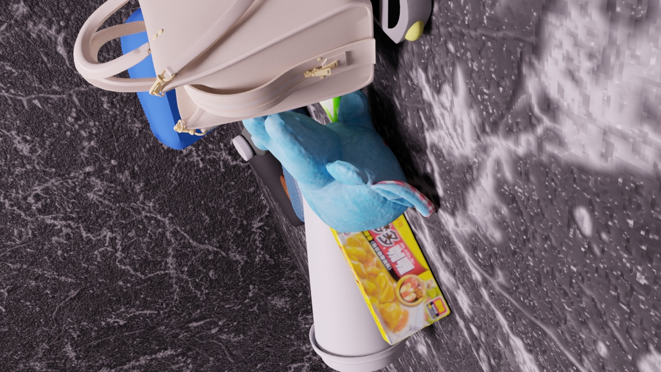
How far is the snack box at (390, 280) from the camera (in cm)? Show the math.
Edges: (335, 230), (391, 345)
Real size ~ 13.7 cm
Size in pixels = sqrt((391 - 335)**2 + (345 - 230)**2) = 128 px
Focal length ~ 470 px
Depth = focal length * real size / size in pixels = 470 * 13.7 / 128 = 50.3 cm
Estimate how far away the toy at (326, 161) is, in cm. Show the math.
Edges: (243, 121), (434, 210)
Real size ~ 19.0 cm
Size in pixels = sqrt((434 - 243)**2 + (210 - 121)**2) = 211 px
Depth = focal length * real size / size in pixels = 470 * 19.0 / 211 = 42.3 cm
